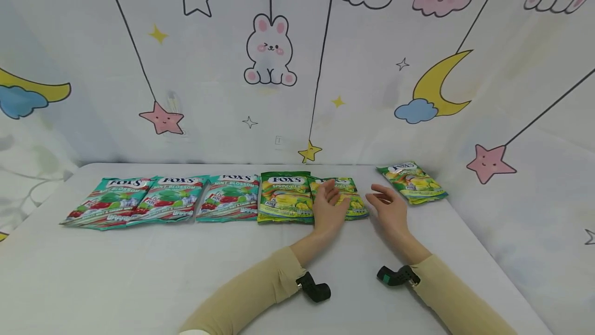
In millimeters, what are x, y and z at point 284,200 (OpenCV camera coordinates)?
(-27, 87, 526)

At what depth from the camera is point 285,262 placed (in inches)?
14.46

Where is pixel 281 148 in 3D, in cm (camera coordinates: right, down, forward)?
(-4.2, -6.2, 62.4)

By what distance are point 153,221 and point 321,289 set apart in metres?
0.373

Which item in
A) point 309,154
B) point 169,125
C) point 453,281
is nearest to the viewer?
point 453,281

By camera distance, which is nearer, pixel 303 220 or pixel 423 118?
pixel 303 220

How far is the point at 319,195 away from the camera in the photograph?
474 mm

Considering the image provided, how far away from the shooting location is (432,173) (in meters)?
0.703

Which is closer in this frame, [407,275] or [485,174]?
[407,275]

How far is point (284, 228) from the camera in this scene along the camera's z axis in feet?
1.609

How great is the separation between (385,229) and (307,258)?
18.7cm

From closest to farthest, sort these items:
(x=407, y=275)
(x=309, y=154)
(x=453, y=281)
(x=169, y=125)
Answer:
(x=453, y=281) < (x=407, y=275) < (x=169, y=125) < (x=309, y=154)

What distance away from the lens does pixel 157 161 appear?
636 mm

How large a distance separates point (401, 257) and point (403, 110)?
387 millimetres

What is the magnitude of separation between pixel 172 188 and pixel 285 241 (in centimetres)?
30.3

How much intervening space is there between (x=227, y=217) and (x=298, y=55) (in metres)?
0.412

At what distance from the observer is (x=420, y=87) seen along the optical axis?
0.507 meters

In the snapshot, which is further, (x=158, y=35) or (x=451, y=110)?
(x=451, y=110)

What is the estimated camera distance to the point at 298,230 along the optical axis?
0.492 meters

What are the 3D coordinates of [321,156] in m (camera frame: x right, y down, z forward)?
(0.079, -0.039, 0.667)

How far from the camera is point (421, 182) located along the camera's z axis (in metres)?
0.598

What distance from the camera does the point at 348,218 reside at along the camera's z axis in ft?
1.714

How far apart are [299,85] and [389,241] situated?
0.423 metres
